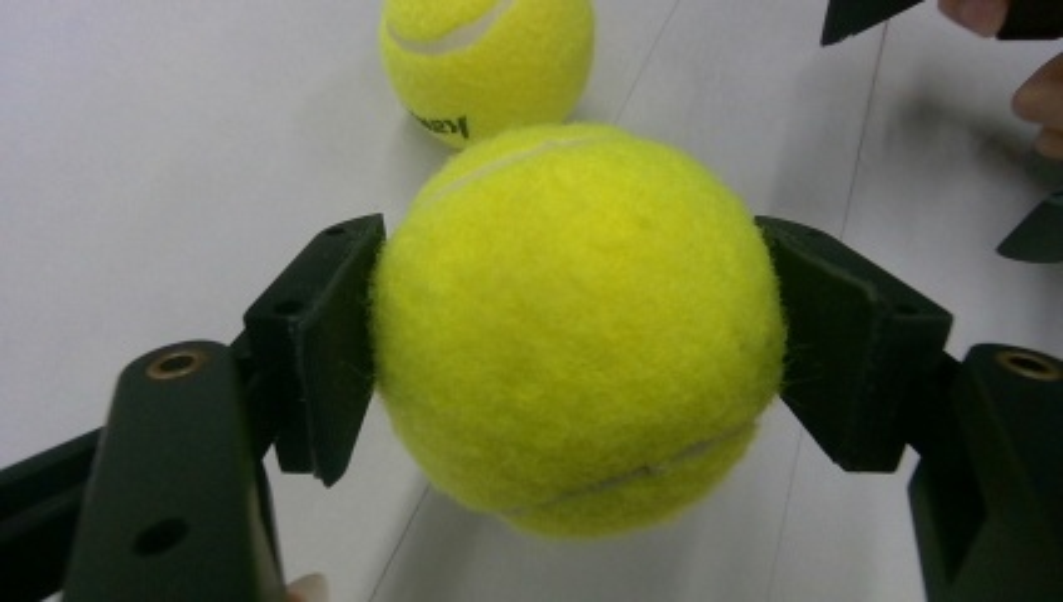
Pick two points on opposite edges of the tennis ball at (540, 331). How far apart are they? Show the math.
Actual size ≈ 6.4 cm
Endpoints: (372, 331), (783, 331)
Size in pixels = 783 − 372 = 411 px
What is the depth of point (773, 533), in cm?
14.5
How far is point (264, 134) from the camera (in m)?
0.186
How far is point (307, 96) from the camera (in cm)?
19.7
